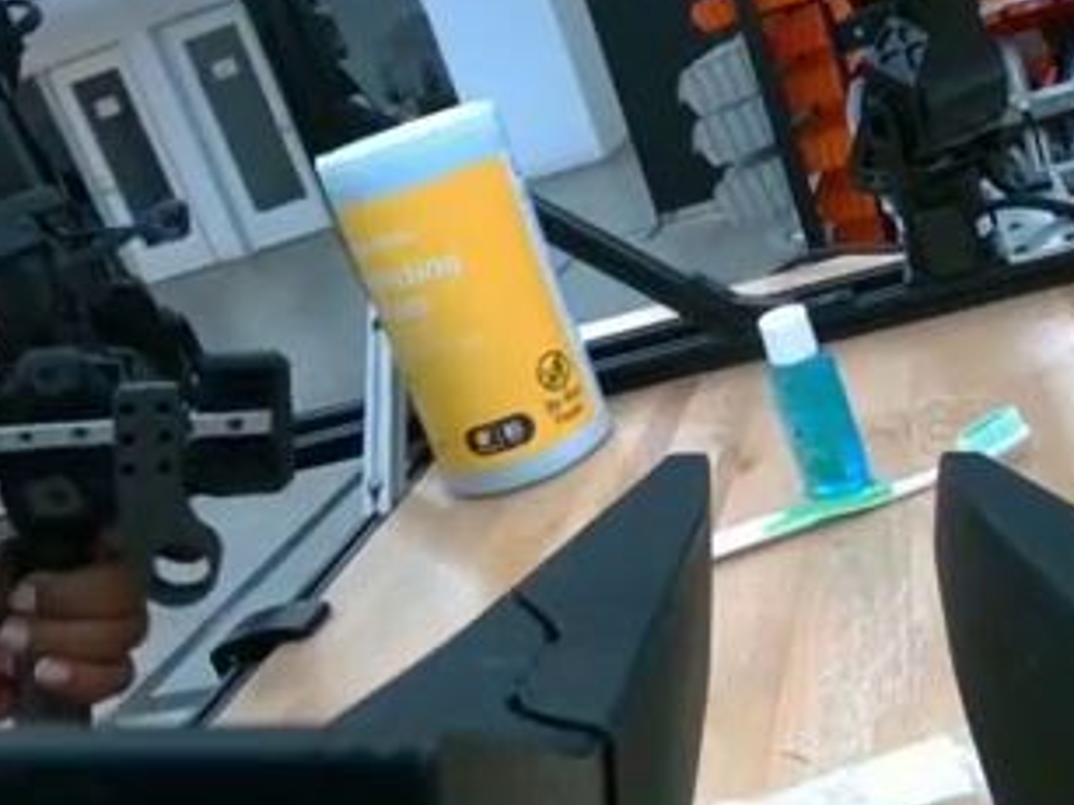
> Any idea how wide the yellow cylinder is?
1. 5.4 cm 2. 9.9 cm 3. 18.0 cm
2.
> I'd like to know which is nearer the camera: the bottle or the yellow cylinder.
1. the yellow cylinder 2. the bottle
2.
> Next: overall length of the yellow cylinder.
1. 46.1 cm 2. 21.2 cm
2.
